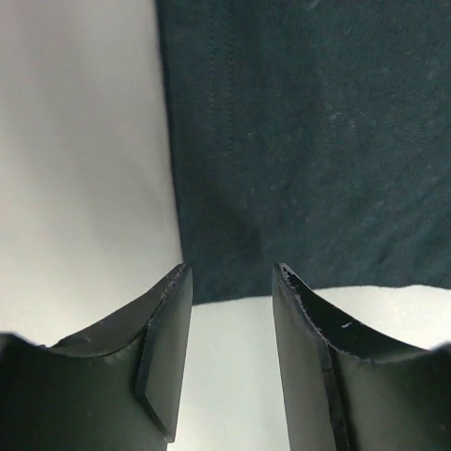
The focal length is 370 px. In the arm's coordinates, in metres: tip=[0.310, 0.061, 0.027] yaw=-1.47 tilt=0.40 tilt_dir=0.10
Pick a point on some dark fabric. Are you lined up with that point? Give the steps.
Dark fabric: pixel (348, 136)
Spot straight below the gripper: (231, 252)
Offset right in the picture: about 0.044 m
Offset up in the picture: about 0.052 m
Picture right, in the arm's axes = (cos(yaw), sin(yaw)) = (cos(-1.47), sin(-1.47)) = (0.101, -0.995)
Picture up, in the arm's axes = (-sin(yaw), cos(yaw)) = (0.995, 0.101)
Move = offset right * picture right + offset up * picture up = 0.044 * (0.101, -0.995) + 0.052 * (0.995, 0.101) = (0.056, -0.039) m
Target = tip + move = (0.310, 0.061) + (0.056, -0.039) = (0.366, 0.022) m
Distance to move = sqrt(0.056^2 + (-0.039)^2) = 0.068 m
Lined up (within 0.02 m)? 0.068 >= 0.02, so no
